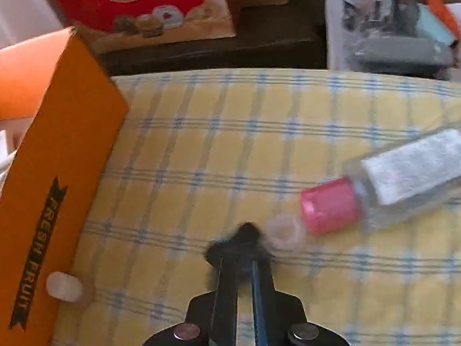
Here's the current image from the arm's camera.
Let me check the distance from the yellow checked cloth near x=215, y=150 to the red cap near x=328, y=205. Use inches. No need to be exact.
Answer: 4 inches
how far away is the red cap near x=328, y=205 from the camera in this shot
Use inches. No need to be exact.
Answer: 7 inches
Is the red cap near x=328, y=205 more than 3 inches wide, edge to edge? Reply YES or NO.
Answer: NO
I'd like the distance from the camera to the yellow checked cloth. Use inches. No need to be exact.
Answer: 9 inches
